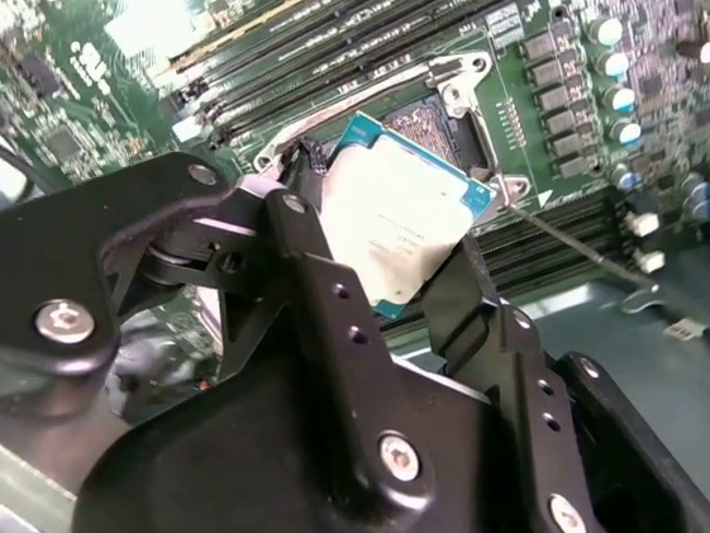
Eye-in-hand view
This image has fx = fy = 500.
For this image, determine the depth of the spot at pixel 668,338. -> 208 mm.
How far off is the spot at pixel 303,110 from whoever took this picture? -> 199 mm.
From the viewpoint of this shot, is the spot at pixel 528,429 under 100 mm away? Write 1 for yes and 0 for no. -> 1
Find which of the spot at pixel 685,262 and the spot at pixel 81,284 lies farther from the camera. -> The spot at pixel 685,262.
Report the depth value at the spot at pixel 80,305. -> 62 mm.
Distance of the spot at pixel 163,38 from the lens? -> 187 mm.
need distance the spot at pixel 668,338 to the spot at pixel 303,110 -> 177 mm.
